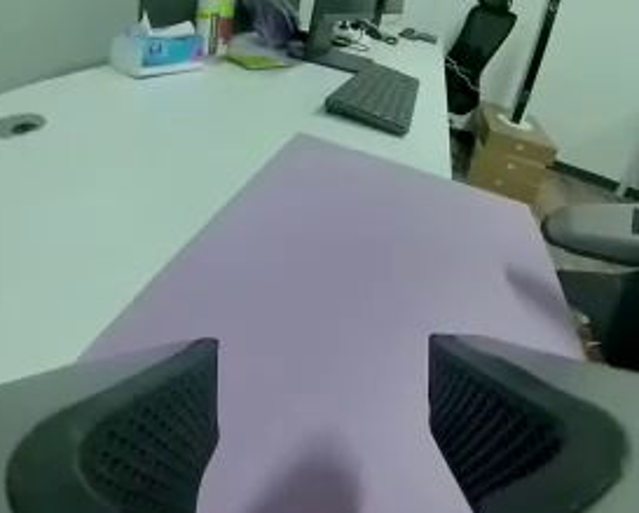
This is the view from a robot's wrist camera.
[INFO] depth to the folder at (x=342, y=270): 207mm.
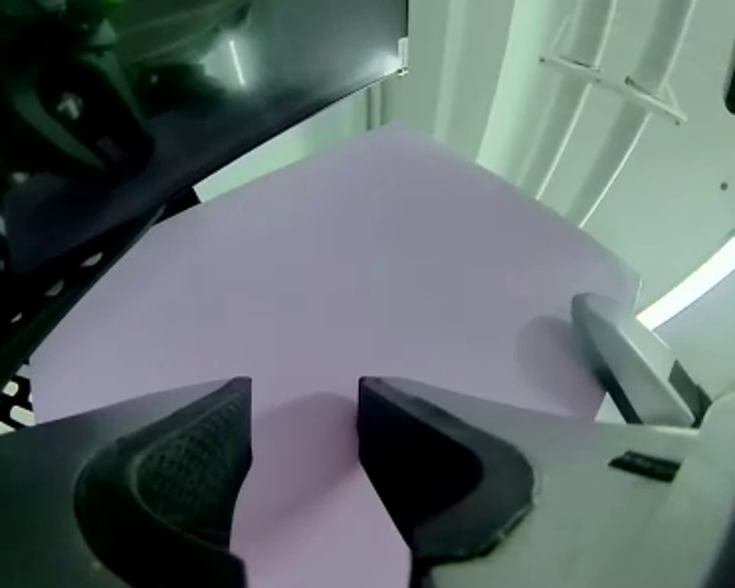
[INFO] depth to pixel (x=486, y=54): 713mm.
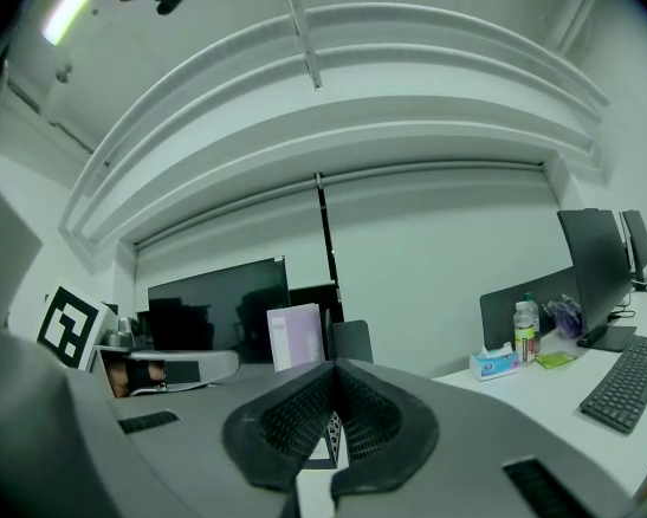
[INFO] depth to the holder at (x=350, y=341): 514mm.
